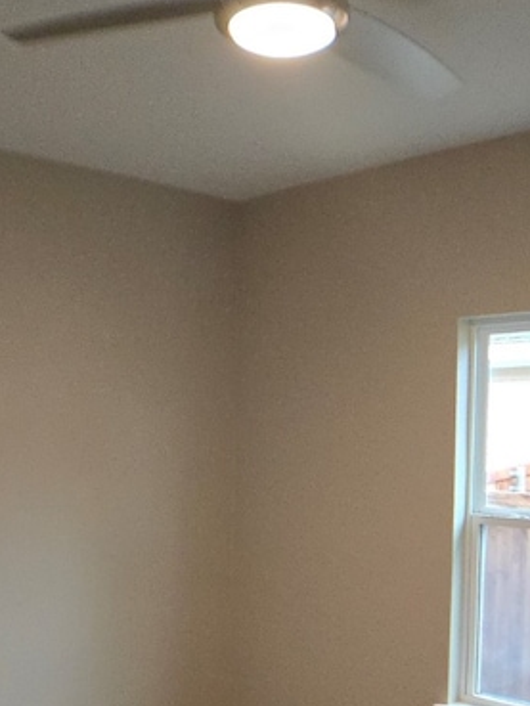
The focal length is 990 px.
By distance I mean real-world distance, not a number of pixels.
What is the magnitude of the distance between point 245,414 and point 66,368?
910 mm

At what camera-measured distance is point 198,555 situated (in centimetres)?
434

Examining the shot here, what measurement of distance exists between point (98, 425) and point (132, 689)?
3.72 ft

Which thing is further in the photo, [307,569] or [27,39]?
[307,569]

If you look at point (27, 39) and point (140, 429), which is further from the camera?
point (140, 429)

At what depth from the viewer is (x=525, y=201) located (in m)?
3.52

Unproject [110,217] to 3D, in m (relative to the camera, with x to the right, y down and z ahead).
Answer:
(-0.63, -0.54, 4.14)

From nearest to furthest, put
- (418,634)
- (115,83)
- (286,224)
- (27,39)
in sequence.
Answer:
1. (27,39)
2. (115,83)
3. (418,634)
4. (286,224)

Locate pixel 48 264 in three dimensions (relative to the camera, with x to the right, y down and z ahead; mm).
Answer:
(-846, -332, 3947)

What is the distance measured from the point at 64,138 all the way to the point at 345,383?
1.42 meters

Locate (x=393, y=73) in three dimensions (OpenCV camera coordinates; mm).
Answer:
(270, -580, 2203)

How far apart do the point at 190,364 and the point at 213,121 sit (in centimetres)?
128

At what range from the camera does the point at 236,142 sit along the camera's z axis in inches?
144

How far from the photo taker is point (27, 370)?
385cm

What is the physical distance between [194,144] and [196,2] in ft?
5.80

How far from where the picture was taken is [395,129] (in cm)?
349

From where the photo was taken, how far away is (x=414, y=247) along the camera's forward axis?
3839 millimetres

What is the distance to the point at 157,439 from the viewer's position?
4236 mm

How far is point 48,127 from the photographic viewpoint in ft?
11.5

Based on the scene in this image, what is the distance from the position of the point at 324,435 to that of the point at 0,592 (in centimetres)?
144

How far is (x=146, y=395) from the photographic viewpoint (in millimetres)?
4216

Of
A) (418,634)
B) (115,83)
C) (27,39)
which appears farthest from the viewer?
(418,634)
